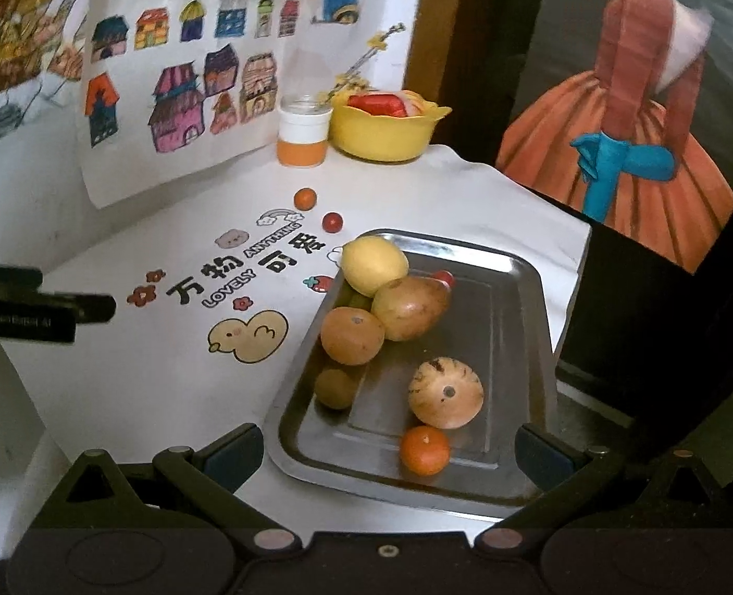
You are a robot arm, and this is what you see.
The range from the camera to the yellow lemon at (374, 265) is 13.5 inches.
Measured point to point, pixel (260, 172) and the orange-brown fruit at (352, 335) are 15.3 inches apart.
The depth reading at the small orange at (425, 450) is 8.9 inches.
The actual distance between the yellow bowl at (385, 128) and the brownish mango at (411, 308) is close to 14.6 inches.
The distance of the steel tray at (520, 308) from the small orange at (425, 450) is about 8.2 inches.
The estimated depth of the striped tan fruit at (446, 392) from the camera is 9.7 inches.
